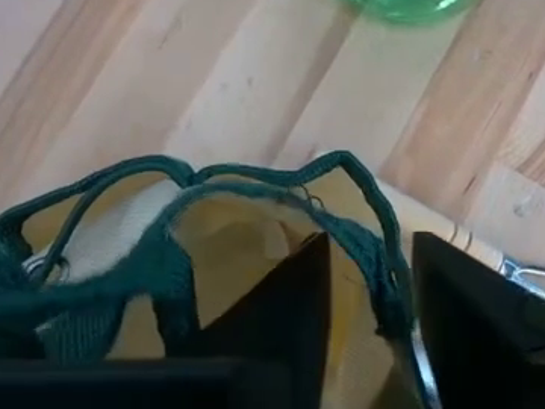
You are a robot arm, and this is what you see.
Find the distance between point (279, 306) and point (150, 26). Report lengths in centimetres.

About 19.5 centimetres.

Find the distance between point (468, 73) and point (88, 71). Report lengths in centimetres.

About 17.5 centimetres.

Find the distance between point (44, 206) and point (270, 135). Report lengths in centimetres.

About 10.1 centimetres.

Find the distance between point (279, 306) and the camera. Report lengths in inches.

Estimated at 2.9 inches.

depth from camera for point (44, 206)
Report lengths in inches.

Roughly 8.8 inches.

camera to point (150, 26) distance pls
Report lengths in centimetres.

23.2 centimetres from the camera.

